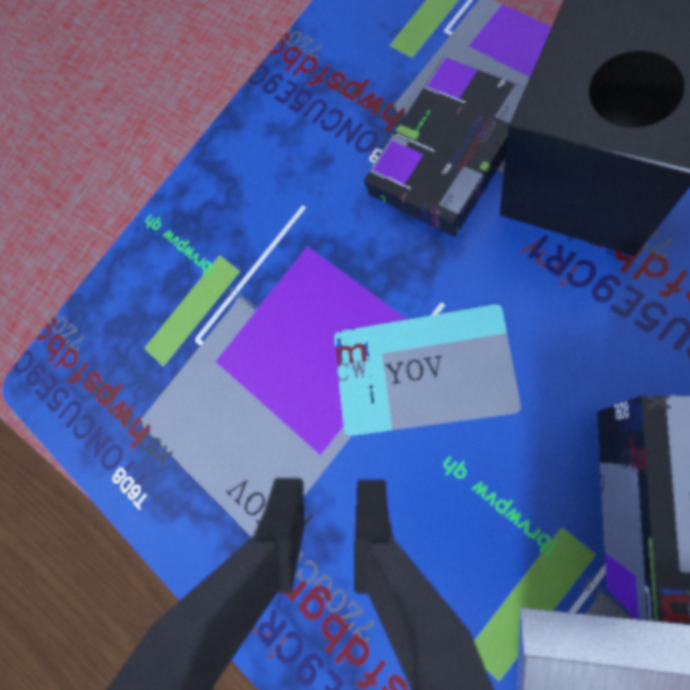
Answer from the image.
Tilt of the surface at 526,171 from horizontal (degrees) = 90
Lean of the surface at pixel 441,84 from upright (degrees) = 90
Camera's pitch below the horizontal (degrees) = 71
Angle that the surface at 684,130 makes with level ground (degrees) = 0
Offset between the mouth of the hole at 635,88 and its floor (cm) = 2
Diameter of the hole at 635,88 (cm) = 3
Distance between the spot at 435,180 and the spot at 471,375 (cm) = 10
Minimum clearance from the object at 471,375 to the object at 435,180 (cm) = 4
